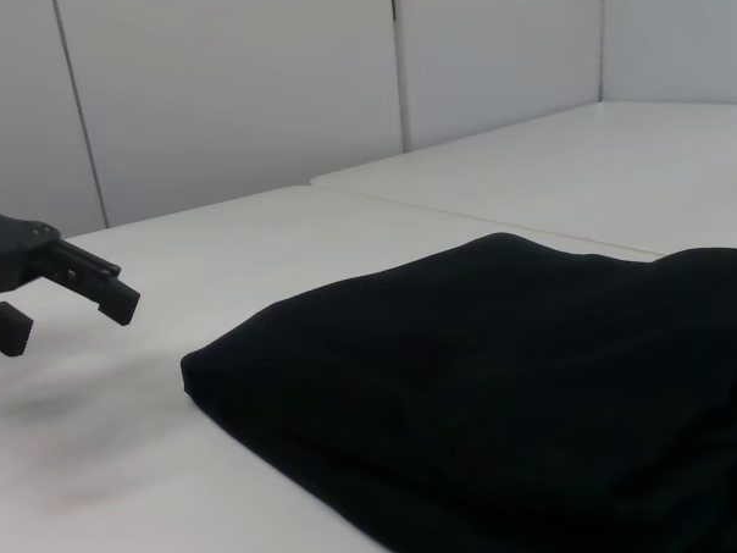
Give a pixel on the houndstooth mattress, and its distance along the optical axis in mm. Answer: houndstooth mattress not visible
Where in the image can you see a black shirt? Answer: (505,380)
